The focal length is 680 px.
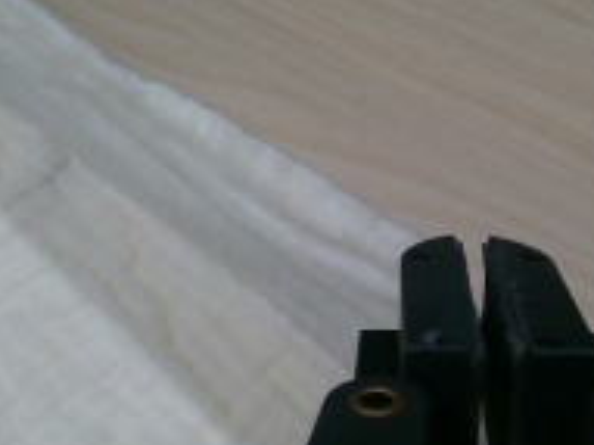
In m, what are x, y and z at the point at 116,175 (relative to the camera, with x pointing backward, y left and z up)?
(-0.237, 0.058, 0.015)

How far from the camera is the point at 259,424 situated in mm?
178

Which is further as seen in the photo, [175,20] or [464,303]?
[175,20]

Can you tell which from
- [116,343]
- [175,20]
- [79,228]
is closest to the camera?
[116,343]

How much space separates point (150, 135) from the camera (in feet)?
0.676

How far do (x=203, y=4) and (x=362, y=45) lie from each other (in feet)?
0.254

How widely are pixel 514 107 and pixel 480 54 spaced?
34 mm

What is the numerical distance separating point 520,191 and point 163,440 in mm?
133

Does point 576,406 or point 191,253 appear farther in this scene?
point 191,253

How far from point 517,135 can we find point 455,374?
0.182 m

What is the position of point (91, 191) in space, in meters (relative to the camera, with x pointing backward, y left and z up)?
(-0.243, 0.068, 0.010)

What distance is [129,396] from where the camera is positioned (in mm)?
190

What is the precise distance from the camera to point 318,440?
63 mm

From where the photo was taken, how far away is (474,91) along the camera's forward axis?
253 mm

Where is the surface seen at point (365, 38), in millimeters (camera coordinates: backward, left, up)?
(-282, -29, 76)

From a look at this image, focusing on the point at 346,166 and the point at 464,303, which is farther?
the point at 346,166

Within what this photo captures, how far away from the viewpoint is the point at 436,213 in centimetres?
21.7

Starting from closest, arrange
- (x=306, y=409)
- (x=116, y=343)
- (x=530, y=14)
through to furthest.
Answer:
1. (x=306, y=409)
2. (x=116, y=343)
3. (x=530, y=14)

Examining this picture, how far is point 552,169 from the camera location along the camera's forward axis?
0.222 m

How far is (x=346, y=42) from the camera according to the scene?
11.10 inches

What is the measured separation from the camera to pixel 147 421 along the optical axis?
0.184 metres

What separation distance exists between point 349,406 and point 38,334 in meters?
0.160

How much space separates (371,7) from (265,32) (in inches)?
1.87
